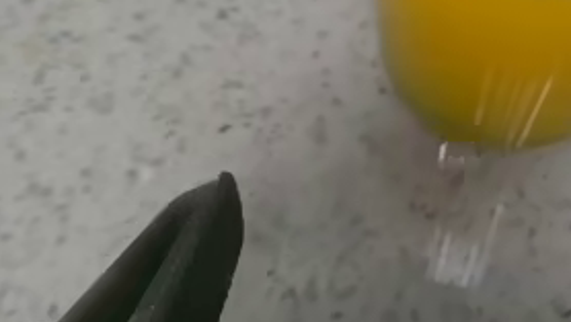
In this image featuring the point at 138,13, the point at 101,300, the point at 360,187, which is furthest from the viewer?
the point at 138,13

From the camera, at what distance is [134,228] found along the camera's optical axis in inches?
7.03

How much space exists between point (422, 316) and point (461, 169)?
42 mm

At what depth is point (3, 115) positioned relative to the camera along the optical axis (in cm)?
20.0

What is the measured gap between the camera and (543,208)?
0.17 metres

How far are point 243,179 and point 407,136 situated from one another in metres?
0.04

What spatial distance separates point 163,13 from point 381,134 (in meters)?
0.07

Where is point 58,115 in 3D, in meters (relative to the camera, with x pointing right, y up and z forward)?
(-0.059, 0.011, 0.198)

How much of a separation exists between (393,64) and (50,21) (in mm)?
101

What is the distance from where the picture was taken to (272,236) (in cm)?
17.2

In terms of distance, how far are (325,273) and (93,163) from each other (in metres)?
0.07

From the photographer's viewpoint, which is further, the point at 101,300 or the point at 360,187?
the point at 360,187

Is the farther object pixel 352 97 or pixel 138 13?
pixel 138 13

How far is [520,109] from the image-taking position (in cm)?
15.3

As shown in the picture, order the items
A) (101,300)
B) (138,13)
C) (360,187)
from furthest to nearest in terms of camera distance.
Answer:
(138,13) > (360,187) > (101,300)

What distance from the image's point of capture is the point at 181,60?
0.20 meters

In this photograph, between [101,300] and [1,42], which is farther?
[1,42]

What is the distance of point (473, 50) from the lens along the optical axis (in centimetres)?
13.8

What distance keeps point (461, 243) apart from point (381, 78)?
0.05 m

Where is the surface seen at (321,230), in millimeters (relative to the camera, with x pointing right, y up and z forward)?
(10, -18, 171)

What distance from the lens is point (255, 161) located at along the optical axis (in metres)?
0.18

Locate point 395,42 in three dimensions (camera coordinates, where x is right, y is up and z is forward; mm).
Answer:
(27, 29, 165)

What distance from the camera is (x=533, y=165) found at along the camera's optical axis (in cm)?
17.1
